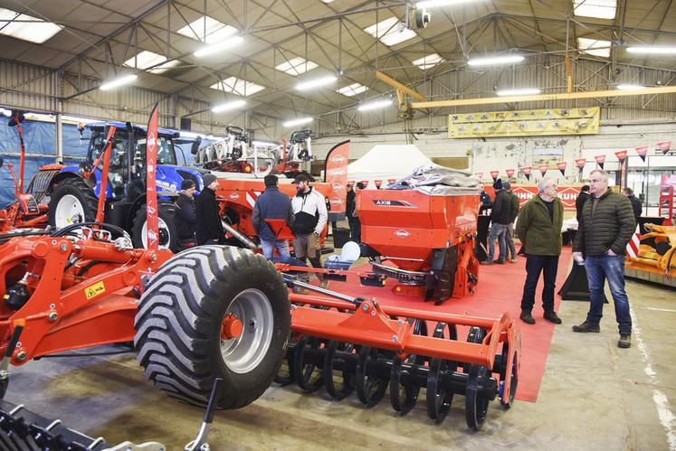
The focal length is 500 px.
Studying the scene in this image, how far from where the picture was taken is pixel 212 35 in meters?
16.0

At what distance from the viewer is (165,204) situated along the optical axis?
24.9 ft

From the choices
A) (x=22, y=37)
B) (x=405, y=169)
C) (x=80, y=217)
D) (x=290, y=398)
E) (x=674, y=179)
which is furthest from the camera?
(x=405, y=169)

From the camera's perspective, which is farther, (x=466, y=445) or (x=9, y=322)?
(x=466, y=445)

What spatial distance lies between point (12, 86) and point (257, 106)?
1177cm

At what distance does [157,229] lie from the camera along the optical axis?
4.40 metres

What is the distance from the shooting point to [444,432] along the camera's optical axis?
126 inches

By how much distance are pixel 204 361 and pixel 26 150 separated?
56.0ft

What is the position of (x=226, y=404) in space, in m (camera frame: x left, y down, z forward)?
(0.58, 0.94, 2.61)

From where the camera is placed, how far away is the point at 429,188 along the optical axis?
6.34 metres

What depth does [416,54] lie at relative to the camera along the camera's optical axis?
73.2 ft

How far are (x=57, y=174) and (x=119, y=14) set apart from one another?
6.78m

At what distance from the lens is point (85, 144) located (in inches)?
712

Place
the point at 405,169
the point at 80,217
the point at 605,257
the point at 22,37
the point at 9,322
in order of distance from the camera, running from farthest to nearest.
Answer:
the point at 405,169, the point at 22,37, the point at 80,217, the point at 605,257, the point at 9,322

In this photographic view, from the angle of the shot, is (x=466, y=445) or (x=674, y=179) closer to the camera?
(x=466, y=445)

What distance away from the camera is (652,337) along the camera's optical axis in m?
5.43

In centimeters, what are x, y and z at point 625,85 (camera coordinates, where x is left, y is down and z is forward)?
(-1210, -590, 2100)

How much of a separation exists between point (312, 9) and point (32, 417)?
15.4m

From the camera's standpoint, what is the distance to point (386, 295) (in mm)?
7527

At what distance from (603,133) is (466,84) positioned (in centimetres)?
666

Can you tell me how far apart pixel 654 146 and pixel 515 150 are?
5659 mm

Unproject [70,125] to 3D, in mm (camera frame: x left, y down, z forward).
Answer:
(9534, -3575, 17781)

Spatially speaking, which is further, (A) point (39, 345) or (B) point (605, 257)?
(B) point (605, 257)
